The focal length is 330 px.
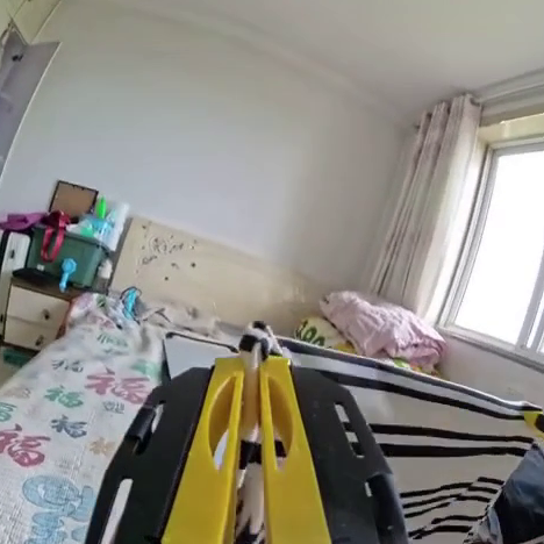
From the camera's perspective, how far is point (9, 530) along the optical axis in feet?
0.924

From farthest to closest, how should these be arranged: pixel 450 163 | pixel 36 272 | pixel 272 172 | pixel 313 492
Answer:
pixel 272 172 → pixel 450 163 → pixel 36 272 → pixel 313 492

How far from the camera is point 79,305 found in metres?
1.891

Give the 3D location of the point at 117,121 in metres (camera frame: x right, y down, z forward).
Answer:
(-1.340, -1.430, 2.669)

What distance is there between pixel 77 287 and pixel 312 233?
2.153 m

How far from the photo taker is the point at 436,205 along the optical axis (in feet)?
8.578

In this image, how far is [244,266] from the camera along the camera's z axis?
2946mm

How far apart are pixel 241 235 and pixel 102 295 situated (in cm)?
134.8

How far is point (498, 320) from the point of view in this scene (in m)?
2.142

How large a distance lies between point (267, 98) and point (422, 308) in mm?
2391

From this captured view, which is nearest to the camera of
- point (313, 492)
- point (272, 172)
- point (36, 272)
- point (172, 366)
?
point (313, 492)

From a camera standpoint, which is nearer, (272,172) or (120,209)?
(120,209)

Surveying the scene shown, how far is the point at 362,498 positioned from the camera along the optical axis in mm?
61

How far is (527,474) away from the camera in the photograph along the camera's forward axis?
0.725 meters

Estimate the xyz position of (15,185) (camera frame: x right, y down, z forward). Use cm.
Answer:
(-224.2, -91.6, 237.9)

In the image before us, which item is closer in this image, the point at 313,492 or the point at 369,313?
the point at 313,492

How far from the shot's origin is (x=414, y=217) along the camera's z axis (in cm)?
284.9

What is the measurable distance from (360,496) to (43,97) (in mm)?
3622

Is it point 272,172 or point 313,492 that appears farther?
point 272,172

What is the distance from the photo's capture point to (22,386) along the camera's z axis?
0.745 meters

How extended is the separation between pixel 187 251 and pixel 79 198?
1088 millimetres

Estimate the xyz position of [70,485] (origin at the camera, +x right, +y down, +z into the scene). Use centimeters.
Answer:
(-39.2, 39.0, 45.6)

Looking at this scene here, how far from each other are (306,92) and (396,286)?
6.952ft
